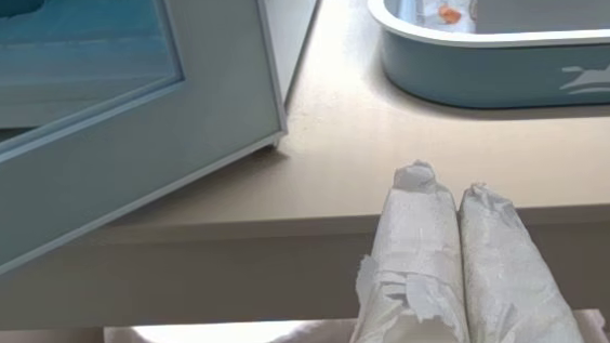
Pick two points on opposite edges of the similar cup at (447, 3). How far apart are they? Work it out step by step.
Physical size ~ 4.7 cm
Opposite edges: (418, 3), (475, 3)
Size in the image = 475 - 418 = 57 px
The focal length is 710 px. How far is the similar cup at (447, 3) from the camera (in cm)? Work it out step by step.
Distance = focal length * physical size / size in the image = 710 * 4.7 / 57 = 58.5 cm
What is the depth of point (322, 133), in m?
0.54
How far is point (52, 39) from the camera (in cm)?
58.4
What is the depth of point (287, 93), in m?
0.59
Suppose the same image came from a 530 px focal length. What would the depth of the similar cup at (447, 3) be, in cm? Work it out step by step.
Distance = focal length * physical size / size in the image = 530 * 4.7 / 57 = 43.7 cm
